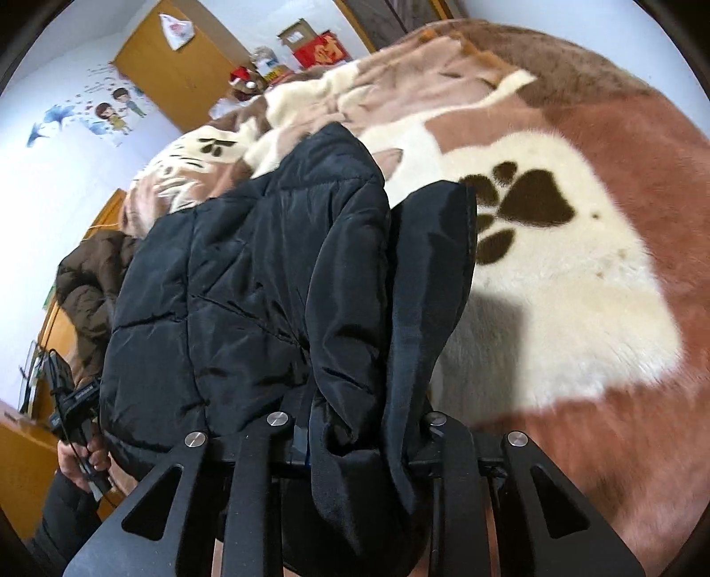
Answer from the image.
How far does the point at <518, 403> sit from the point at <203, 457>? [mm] 181 mm
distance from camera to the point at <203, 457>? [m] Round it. 0.06 m
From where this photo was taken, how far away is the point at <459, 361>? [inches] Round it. 7 in
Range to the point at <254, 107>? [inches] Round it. 29 in
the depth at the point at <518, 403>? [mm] 151 mm
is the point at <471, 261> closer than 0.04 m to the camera no
